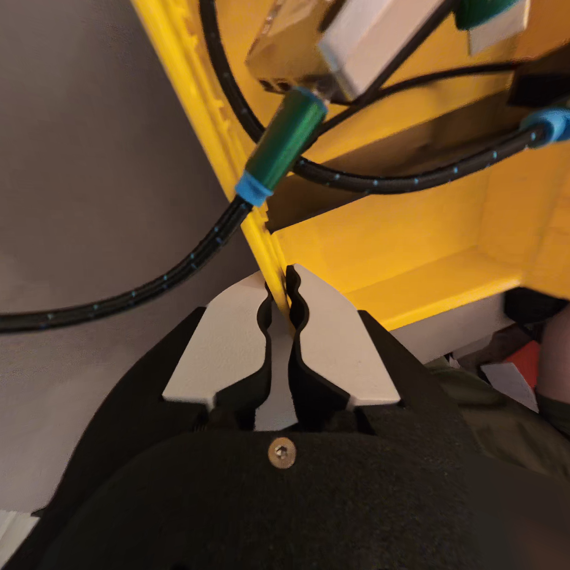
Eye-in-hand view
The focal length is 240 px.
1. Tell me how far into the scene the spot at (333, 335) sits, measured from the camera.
~3.3 in
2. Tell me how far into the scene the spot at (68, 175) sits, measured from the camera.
~6.0 in
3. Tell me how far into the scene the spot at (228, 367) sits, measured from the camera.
~2.8 in
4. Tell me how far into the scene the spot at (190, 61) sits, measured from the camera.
~2.9 in
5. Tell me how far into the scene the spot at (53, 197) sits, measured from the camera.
~6.2 in
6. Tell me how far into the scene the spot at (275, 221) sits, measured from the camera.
~5.2 in
